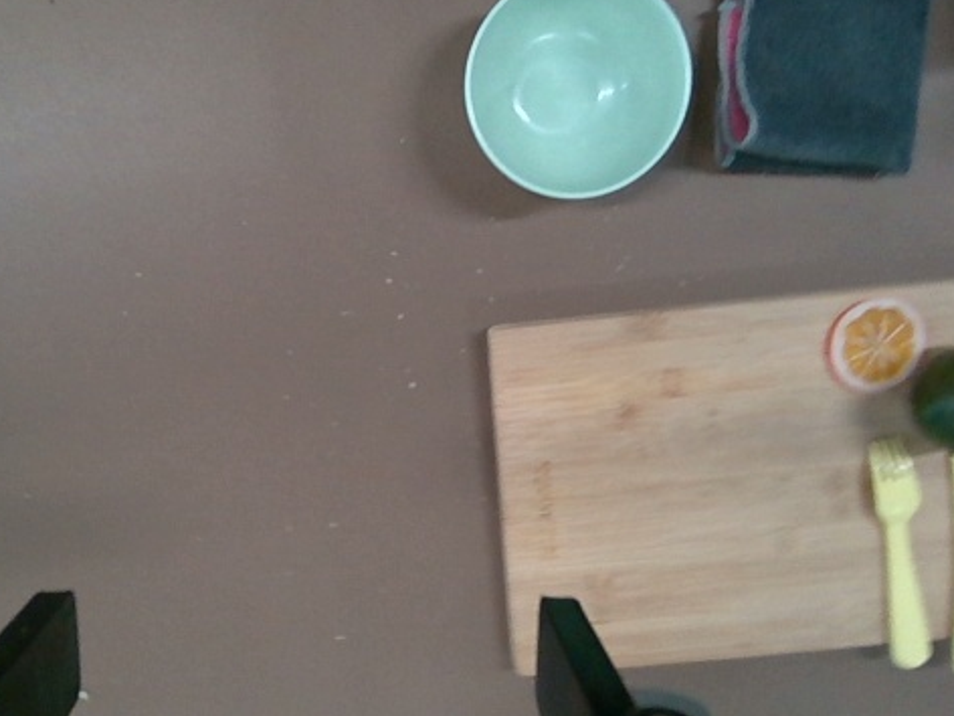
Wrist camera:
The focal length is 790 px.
left-right and up-down from the gripper axis to the orange slice:
32.1 centimeters right, then 2.1 centimeters up
the orange slice axial distance ahead of gripper:
30.5 centimeters
the cutting board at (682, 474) offset left or right of the jaws:
21.2 centimeters right
fingers to the cutting board forward along the gripper's pointing direction:
31.8 centimeters
